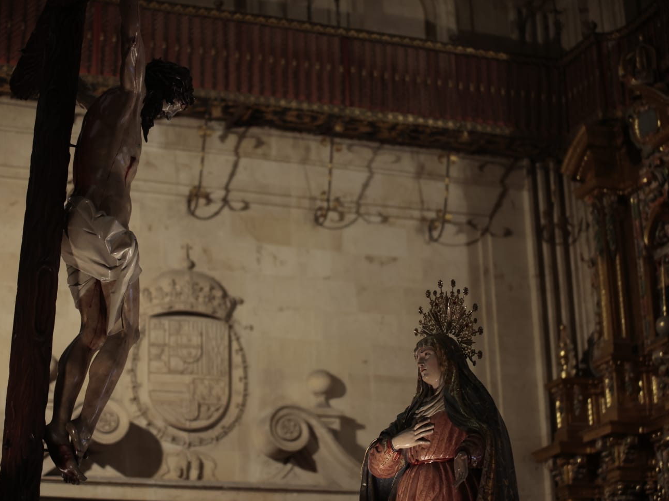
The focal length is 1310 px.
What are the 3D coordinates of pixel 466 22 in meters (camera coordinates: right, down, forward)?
(1.30, -2.25, 12.92)

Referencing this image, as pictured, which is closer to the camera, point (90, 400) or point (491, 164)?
point (90, 400)

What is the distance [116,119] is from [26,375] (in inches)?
46.2

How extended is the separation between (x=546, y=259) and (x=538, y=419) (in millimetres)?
1524

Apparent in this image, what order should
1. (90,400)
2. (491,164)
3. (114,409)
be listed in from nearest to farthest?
(90,400) < (114,409) < (491,164)

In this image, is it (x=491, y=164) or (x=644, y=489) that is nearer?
(x=644, y=489)

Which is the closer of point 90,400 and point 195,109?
point 90,400

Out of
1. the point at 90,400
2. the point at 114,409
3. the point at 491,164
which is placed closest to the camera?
the point at 90,400

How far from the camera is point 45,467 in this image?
9732 millimetres

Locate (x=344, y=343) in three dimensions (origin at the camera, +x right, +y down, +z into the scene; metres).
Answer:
(0.09, 0.81, 11.37)

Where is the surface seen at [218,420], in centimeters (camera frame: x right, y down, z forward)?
(-94, 138, 1067)

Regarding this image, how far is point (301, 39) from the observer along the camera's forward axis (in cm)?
1154

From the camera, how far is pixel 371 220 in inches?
467

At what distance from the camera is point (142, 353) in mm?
10612

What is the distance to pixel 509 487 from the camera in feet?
19.6

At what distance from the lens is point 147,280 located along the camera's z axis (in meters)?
10.9

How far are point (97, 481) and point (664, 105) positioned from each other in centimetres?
528

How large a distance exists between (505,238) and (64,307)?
4.14 metres

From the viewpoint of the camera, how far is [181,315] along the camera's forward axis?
10.8 m

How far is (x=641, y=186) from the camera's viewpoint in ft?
36.0

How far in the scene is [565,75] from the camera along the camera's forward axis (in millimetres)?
12278

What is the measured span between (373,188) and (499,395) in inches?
86.4

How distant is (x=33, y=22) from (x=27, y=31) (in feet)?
0.32
